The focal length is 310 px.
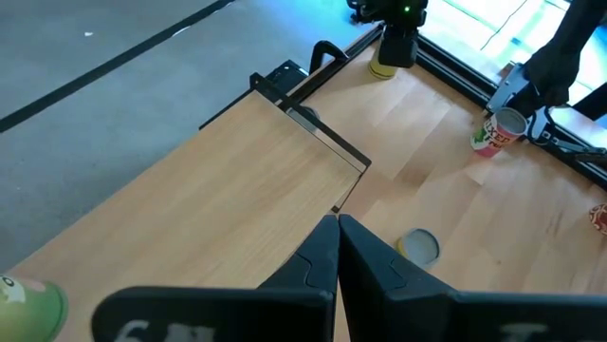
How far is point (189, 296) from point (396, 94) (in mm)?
721

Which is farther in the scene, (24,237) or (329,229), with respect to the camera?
(24,237)

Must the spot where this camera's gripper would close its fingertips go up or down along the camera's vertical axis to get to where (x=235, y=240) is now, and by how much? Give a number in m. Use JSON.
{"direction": "down", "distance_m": 0.056}

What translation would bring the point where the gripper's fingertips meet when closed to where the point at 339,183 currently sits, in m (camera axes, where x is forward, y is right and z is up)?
(0.292, 0.033, 0.007)

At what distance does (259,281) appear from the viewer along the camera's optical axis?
0.33 meters

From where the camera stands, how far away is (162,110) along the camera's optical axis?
1.60 m

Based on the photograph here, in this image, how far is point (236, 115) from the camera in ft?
1.41

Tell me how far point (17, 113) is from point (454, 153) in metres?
1.94

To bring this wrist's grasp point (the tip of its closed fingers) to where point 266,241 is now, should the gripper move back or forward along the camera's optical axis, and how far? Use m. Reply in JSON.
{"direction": "forward", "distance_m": 0.245}

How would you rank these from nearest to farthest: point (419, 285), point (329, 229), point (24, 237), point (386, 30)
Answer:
point (419, 285), point (329, 229), point (386, 30), point (24, 237)

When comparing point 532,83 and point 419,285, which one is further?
point 532,83

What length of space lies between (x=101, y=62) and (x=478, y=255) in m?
2.02

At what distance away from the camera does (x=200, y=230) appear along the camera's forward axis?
0.35 m

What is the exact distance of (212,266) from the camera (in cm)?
33.4

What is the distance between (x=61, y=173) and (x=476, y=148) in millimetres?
1643

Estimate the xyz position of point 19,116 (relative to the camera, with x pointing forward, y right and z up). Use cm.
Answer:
(148.8, -140.4, 28.4)

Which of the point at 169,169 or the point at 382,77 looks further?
the point at 382,77

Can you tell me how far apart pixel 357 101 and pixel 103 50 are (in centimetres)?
176.0

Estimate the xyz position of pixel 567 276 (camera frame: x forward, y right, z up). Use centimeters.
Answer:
(54.6, 47.0, -18.4)

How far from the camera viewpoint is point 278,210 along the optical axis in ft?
1.23

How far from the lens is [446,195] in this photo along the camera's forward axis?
1.935ft

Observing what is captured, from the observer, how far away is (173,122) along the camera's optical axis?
1577 millimetres

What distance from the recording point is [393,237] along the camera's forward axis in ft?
1.76

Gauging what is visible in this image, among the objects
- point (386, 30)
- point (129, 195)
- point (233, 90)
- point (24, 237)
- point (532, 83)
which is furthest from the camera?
point (233, 90)

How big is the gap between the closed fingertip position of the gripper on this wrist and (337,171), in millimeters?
302

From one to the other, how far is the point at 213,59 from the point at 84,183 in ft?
3.16

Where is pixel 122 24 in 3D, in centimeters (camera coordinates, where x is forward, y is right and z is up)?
(186.2, -112.4, 91.9)
